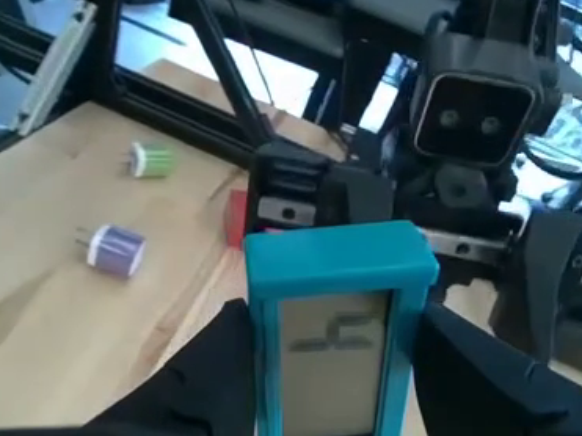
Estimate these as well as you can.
Please estimate how far the small screen located at column 334, row 348 lies from the spot at pixel column 424, row 292. No need to be exact. Answer in a sentence.
Measured in 3D, the distance from the small screen located at column 334, row 348 to the spot at pixel column 424, row 292 is 21 mm.
distance from camera to the spot at pixel column 424, row 292? No need to be exact. Answer in a sentence.
As far as I can tell, the spot at pixel column 424, row 292 is 95 mm from the camera.
Please tell me the depth of the small screen located at column 334, row 348 as seen from the camera. No need to be exact. Answer in a sentence.
Relative to the camera, the small screen located at column 334, row 348 sits at a depth of 101 mm.
Compute the norm of the vector from the spot at pixel column 458, row 330 to the spot at pixel column 494, row 405. No need to be exact. Answer in a sentence.
distance from the spot at pixel column 458, row 330 to the spot at pixel column 494, row 405 is roughly 22 mm
Based on this photo, what's the distance between the spot at pixel column 487, row 10 and the spot at pixel column 159, row 397? No need to be exact. Answer in a sentence.
The actual distance between the spot at pixel column 487, row 10 and the spot at pixel column 159, row 397 is close to 261 mm.
If I'm looking through this camera, how far away is the spot at pixel column 494, row 405? No need to be exact. Answer in a sentence.
The spot at pixel column 494, row 405 lies at roughly 66 mm from the camera.
Is it the case that the spot at pixel column 49, row 195 lies farther from the camera than the spot at pixel column 458, row 330?
Yep.
How far is the spot at pixel column 49, row 195 located from the spot at pixel column 32, row 394? No need to be exact. Answer in a sentence.
The 3D distance between the spot at pixel column 49, row 195 and the spot at pixel column 32, row 394 comes to 196 mm.
